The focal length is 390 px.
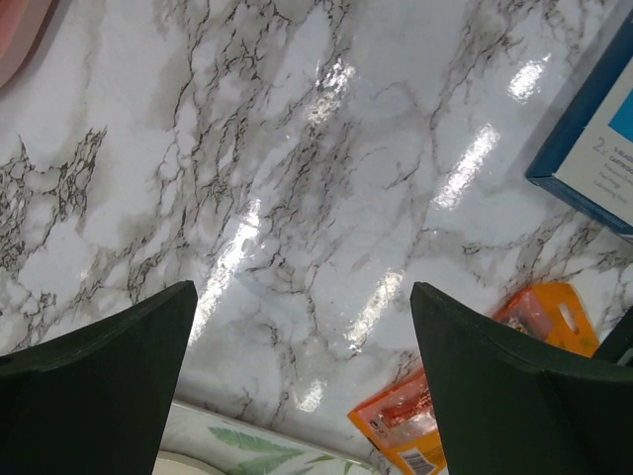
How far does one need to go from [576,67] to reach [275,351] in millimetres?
281

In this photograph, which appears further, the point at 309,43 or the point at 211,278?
the point at 211,278

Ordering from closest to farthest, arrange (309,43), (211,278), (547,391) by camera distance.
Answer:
(547,391) → (309,43) → (211,278)

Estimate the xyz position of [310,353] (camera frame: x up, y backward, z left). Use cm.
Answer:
(-8.1, -28.2, 0.7)

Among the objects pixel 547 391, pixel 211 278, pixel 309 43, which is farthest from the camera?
pixel 211 278

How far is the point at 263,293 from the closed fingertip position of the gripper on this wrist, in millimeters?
131

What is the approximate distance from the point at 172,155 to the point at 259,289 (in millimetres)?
108

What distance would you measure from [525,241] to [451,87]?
0.118 m

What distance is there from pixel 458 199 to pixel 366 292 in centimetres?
9.0

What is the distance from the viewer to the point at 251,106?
255 millimetres

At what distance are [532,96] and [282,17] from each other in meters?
0.172

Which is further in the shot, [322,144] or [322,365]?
[322,365]

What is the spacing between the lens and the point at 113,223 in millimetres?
266

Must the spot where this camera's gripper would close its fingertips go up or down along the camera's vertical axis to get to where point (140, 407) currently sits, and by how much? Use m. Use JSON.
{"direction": "down", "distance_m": 0.026}

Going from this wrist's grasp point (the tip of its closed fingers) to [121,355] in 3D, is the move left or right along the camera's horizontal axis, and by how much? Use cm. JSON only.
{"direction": "left", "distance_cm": 4.2}

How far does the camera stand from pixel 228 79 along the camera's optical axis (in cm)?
25.2

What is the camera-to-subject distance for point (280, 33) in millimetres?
248

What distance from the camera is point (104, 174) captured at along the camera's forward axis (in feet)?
0.855

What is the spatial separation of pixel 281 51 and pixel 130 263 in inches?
6.96

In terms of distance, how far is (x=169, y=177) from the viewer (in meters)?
0.261

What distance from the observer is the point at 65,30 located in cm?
24.6

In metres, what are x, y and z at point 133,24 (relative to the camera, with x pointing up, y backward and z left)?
(0.140, -0.246, 0.120)

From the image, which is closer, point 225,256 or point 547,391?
point 547,391

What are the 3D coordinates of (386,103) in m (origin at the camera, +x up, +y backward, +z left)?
(0.092, -0.255, -0.044)

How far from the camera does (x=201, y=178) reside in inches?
10.30

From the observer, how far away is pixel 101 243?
0.268 meters

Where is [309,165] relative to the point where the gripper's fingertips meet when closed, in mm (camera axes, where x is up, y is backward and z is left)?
(70, -112, 0)
